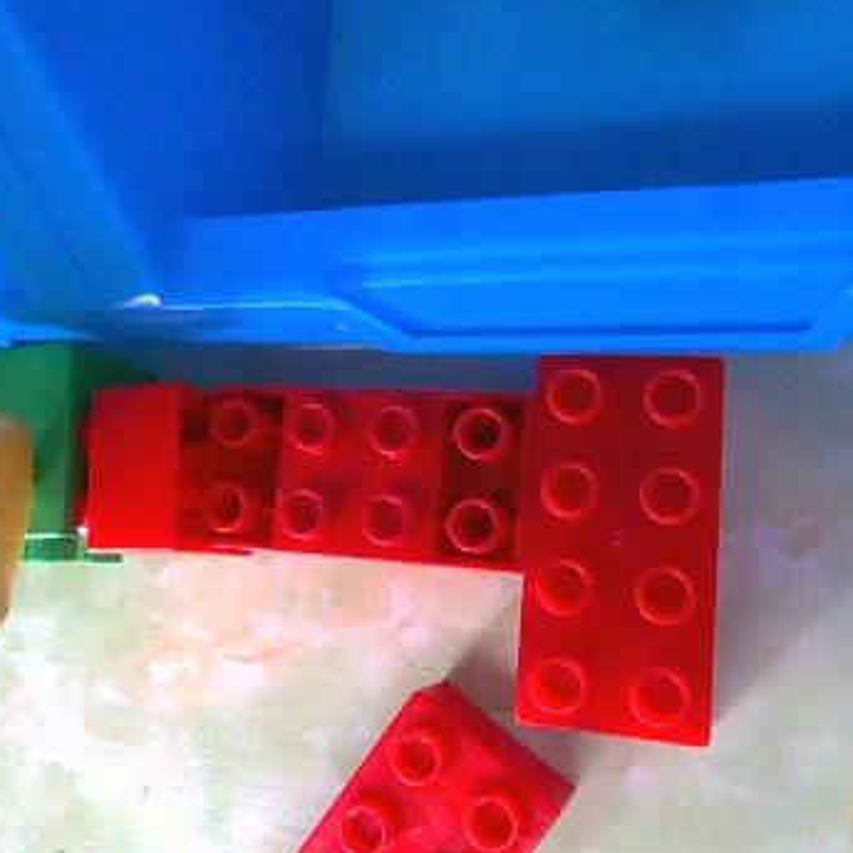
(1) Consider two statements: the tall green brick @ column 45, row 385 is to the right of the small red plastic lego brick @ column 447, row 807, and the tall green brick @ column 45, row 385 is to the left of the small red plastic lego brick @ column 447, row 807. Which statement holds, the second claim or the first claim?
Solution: The second claim
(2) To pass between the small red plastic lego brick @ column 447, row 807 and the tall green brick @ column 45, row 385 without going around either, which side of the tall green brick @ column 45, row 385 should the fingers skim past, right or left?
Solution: Right
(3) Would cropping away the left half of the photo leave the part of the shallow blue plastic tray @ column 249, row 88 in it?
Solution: No
